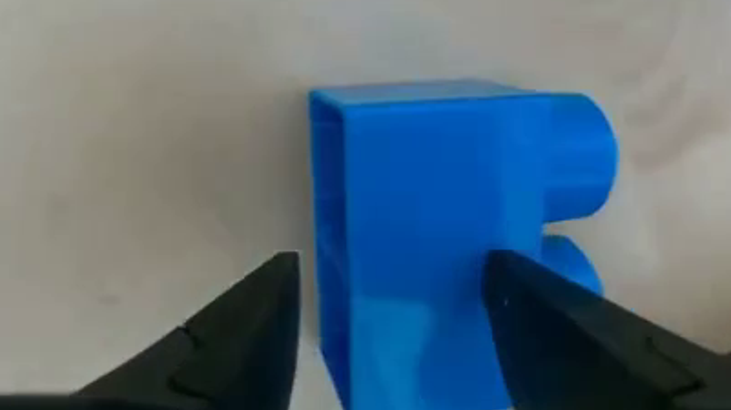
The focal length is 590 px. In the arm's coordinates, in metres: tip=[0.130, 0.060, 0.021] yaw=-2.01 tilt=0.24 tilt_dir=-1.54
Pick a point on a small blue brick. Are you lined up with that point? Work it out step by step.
Small blue brick: at (460, 161)
Spot straight below the gripper: (391, 272)
Offset right in the picture: about 0.009 m
Offset up in the picture: about 0.023 m
Picture right, in the arm's axes = (cos(yaw), sin(yaw)) = (cos(-2.01), sin(-2.01)) = (-0.425, -0.905)
Picture up, in the arm's axes = (-sin(yaw), cos(yaw)) = (0.905, -0.425)
Move = offset right * picture right + offset up * picture up = 0.009 * (-0.425, -0.905) + 0.023 * (0.905, -0.425) = (0.017, -0.018) m
Target = tip + move = (0.130, 0.060) + (0.017, -0.018) = (0.147, 0.042) m
Length of the move = sqrt(0.017^2 + (-0.018)^2) = 0.025 m
Lined up (within 0.02 m)? 0.025 >= 0.02, so no
